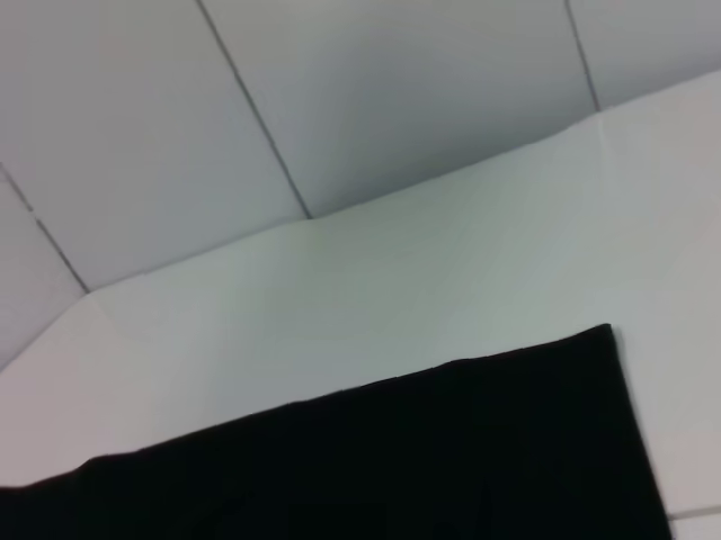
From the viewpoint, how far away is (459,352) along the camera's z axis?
47.2 cm

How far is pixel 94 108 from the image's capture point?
2.808ft

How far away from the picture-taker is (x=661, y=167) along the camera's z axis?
1.904ft

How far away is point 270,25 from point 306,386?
0.42m

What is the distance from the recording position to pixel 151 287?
928 millimetres

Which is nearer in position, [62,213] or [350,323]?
[350,323]

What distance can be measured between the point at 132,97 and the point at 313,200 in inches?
9.88

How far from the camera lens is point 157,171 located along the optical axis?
88.5 cm

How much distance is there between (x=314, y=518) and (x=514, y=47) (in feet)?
1.70

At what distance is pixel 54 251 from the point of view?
986 mm

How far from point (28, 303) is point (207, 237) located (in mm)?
260

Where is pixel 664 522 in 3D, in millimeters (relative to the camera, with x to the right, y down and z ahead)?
(125, 105, 290)

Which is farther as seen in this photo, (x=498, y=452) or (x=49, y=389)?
(x=49, y=389)

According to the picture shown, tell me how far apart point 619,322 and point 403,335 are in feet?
0.54

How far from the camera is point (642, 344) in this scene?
396mm

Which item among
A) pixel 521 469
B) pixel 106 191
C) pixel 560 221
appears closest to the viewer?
pixel 521 469

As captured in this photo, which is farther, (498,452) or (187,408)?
(187,408)

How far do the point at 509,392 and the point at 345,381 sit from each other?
142 mm

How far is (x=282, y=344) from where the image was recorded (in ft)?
2.00

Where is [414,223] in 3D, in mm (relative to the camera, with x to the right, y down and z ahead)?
(50, -53, 724)

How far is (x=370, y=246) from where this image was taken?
71.5cm

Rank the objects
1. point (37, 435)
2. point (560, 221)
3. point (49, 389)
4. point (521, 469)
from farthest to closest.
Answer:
point (49, 389)
point (37, 435)
point (560, 221)
point (521, 469)

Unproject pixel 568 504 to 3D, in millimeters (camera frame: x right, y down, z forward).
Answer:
(92, 107, 316)
